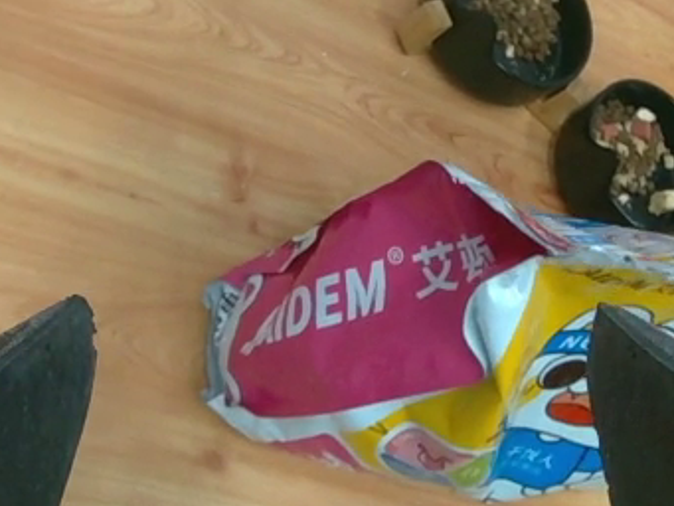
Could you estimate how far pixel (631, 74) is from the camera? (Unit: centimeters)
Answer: Close to 72.9 centimeters.
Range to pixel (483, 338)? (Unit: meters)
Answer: It's roughly 0.323 meters from the lens.
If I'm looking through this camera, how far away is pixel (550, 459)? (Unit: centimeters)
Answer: Its depth is about 42.4 centimeters.
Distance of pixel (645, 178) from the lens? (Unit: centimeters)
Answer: Maybe 66.2 centimeters.
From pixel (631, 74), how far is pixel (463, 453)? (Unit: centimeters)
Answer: Approximately 47.2 centimeters.
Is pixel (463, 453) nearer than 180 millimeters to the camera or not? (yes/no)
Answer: No
